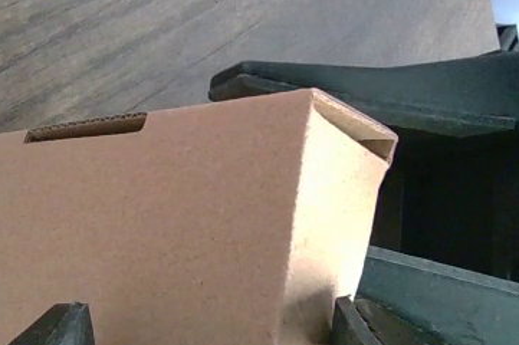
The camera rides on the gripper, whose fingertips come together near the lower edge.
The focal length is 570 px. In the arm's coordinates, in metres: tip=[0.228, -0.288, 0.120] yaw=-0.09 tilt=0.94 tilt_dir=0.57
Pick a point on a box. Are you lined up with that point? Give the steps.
Box: at (207, 226)
Where the gripper would land if it went straight down: (212, 335)
Error right in the picture ≈ -0.001 m
Error up in the picture ≈ 0.018 m
Picture right, in the arm's axes = (cos(yaw), sin(yaw)) = (cos(-0.09), sin(-0.09)) = (0.996, -0.090)
Picture up, in the arm's axes = (-sin(yaw), cos(yaw)) = (0.090, 0.996)
Move = error right × picture right + error up × picture up = -0.001 × (0.996, -0.090) + 0.018 × (0.090, 0.996) = (0.001, 0.018) m
Target = tip + move = (0.228, -0.288) + (0.001, 0.018) = (0.229, -0.270) m
Distance to move = √(0.001² + 0.018²) = 0.018 m
Lined up (within 0.02 m)? 0.018 < 0.02, so yes
